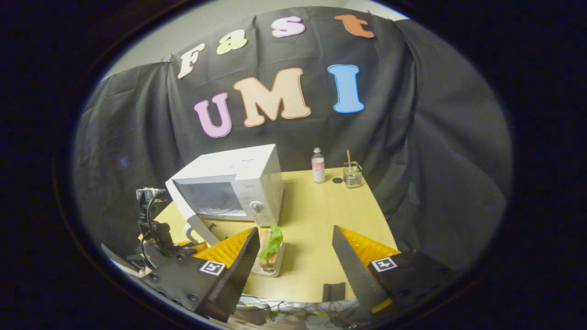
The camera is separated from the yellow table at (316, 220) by 50 cm.
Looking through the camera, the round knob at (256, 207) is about 43 cm away.
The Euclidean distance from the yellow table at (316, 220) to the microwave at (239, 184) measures 31 cm.
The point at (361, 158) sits 76 cm from the camera.
